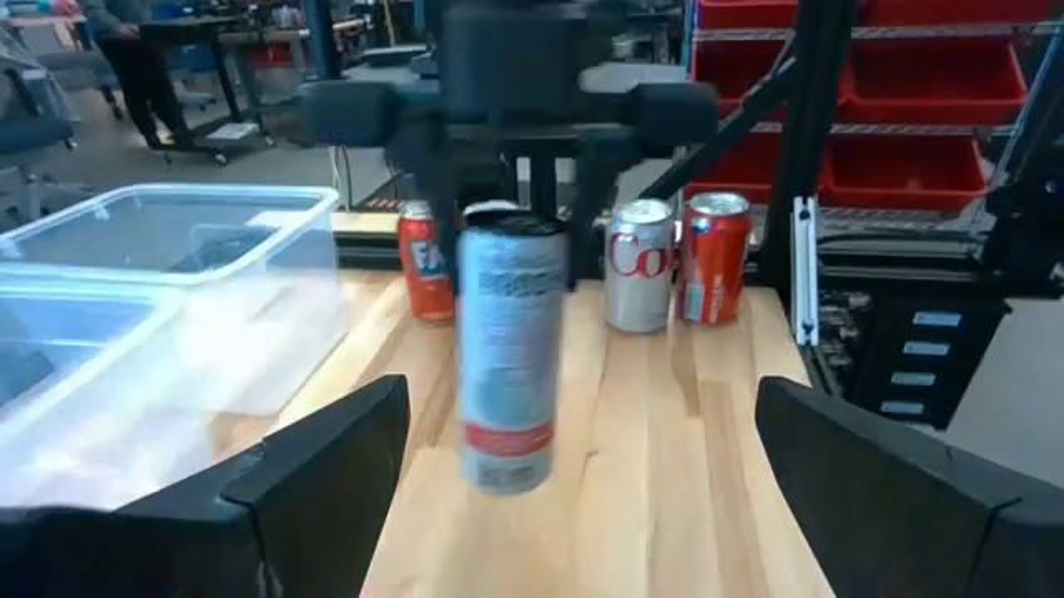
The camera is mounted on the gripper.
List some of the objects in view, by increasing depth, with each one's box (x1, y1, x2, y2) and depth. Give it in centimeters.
- silver soda can: [457, 209, 567, 493]; 25.9 cm
- clear plastic bin: [0, 281, 190, 507]; 28.3 cm
- clear plastic bin: [0, 184, 347, 414]; 39.2 cm
- red soda can: [677, 193, 751, 324]; 49.1 cm
- silver soda can: [603, 199, 675, 332]; 49.2 cm
- black drawer cabinet: [846, 297, 1009, 429]; 60.7 cm
- red plastic bin: [841, 38, 1027, 125]; 210.6 cm
- red plastic bin: [821, 136, 986, 214]; 218.5 cm
- red plastic bin: [692, 42, 853, 121]; 220.9 cm
- office chair: [0, 68, 91, 226]; 313.4 cm
- red plastic bin: [246, 42, 311, 68]; 458.2 cm

